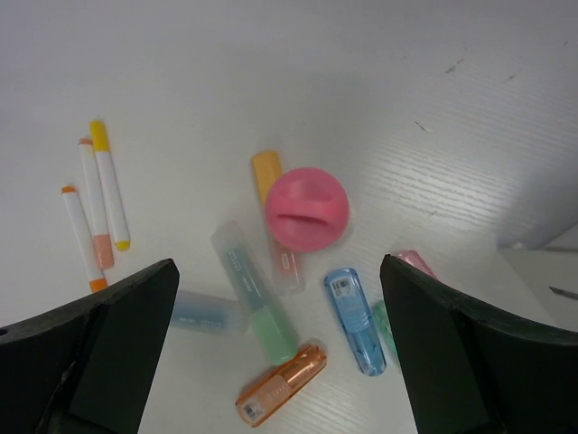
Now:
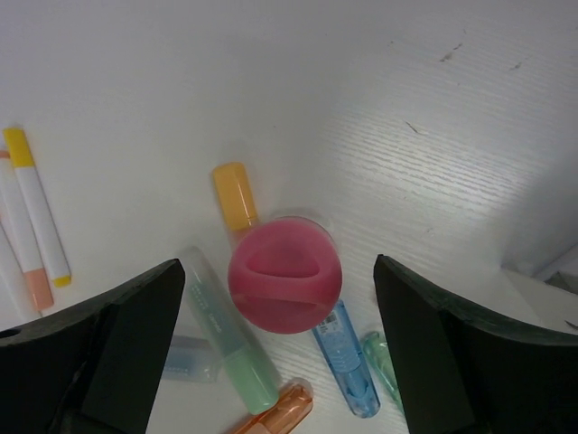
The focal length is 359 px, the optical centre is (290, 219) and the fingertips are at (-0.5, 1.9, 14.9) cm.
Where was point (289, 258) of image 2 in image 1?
[308, 189]
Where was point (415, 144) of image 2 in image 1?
[423, 140]
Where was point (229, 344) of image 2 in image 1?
[257, 301]
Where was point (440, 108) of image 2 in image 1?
[444, 111]
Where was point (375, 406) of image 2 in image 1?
[381, 366]
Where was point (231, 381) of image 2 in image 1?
[256, 335]
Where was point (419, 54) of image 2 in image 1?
[427, 67]
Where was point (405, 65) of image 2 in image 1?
[414, 76]
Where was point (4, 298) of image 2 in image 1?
[76, 257]
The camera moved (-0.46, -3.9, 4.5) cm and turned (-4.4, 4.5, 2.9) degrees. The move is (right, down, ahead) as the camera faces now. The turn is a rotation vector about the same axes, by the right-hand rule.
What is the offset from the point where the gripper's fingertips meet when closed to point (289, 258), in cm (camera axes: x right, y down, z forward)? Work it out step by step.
Match in image 1: (308, 189)
Lens distortion: small
With the camera's turn undone = (308, 189) rotated by (4.4, -4.5, -2.9) degrees = (278, 161)
Disparity in y = 161 - 258 = -97 px
Pixels from centre = 161 - 219 = -58 px
Depth = (focal length · move down - pixels from centre · move ahead) / disparity = (359 · (-3.9) - (-58) · 4.5) / (-97) = (-1400.1 - (-261)) / (-97) = -1139.1 / (-97) = 11.7 cm
Right of the camera = (x - centre x) · depth / focal length = (289 - 290) · 11.7 / 359 = 0.0 cm
Down from the camera = (y - centre y) · depth / focal length = (258 - 219) · 11.7 / 359 = 1.3 cm
From the fingertips = (right, down, depth) - fingertips = (0.0, 1.3, 11.7) - (-0.5, 1.9, 14.9) = (0.5, -0.6, -3.2) cm
Would the fingertips close on that exact spot? no
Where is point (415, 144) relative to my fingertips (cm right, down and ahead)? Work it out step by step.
Match in image 1: (423, 140)
Lens distortion: small
With the camera's turn undone = (423, 140) rotated by (4.4, -4.5, -2.9) degrees = (389, 107)
Disparity in y = 107 - 144 = -37 px
Pixels from centre = 107 - 219 = -112 px
Depth = (focal length · move down - pixels from centre · move ahead) / disparity = (359 · (-3.9) - (-112) · 4.5) / (-37) = (-1400.1 - (-504)) / (-37) = -896.1 / (-37) = 24.2 cm
Right of the camera = (x - centre x) · depth / focal length = (415 - 290) · 24.2 / 359 = 8.4 cm
Down from the camera = (y - centre y) · depth / focal length = (144 - 219) · 24.2 / 359 = -5.1 cm
From the fingertips = (right, down, depth) - fingertips = (8.4, -5.1, 24.2) - (-0.5, 1.9, 14.9) = (8.9, -7.0, 9.3) cm
Would the fingertips close on that exact spot? no
